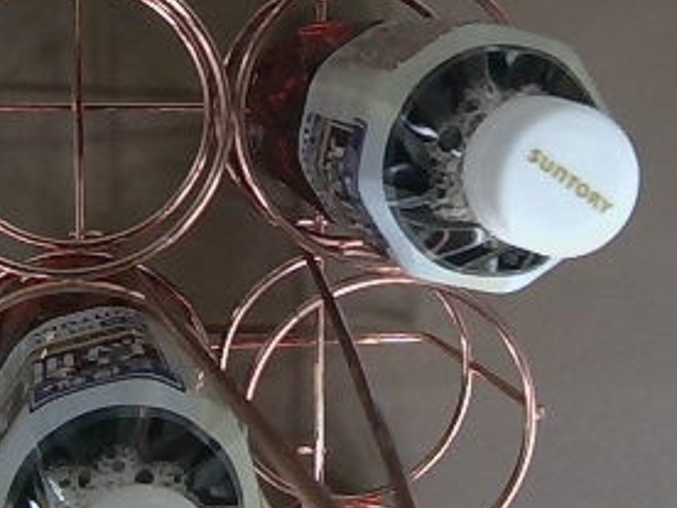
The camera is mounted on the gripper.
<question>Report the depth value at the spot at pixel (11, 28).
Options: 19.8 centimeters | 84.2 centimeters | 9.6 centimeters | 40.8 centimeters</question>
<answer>40.8 centimeters</answer>
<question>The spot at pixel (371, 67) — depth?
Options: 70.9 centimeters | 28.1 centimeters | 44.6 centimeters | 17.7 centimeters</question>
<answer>28.1 centimeters</answer>
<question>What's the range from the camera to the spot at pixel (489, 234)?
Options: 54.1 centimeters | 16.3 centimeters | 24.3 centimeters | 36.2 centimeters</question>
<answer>24.3 centimeters</answer>
